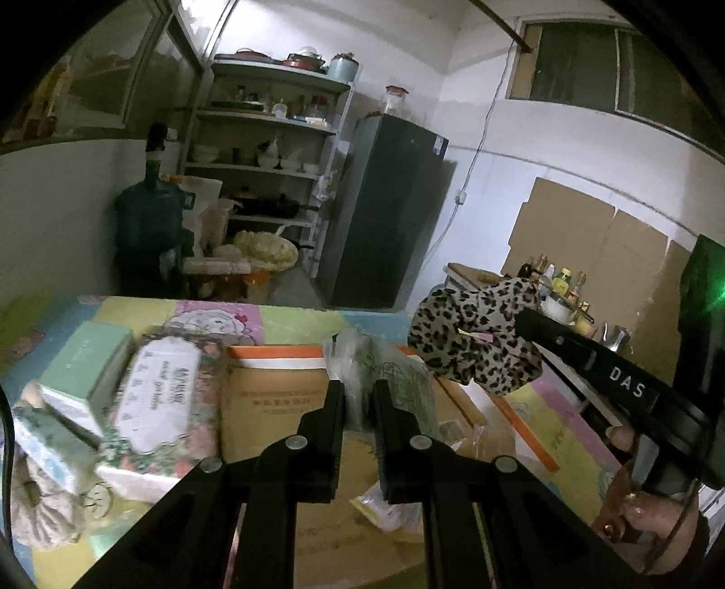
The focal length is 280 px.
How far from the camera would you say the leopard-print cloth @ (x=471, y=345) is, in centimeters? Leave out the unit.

18.7

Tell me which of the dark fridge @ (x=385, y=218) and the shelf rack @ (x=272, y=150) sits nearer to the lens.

shelf rack

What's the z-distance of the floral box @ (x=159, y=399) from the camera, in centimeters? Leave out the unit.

14.6

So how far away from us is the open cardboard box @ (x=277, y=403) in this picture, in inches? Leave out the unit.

9.7

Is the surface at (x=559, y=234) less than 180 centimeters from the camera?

Yes.

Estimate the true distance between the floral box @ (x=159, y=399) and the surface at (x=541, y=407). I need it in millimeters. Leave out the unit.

468

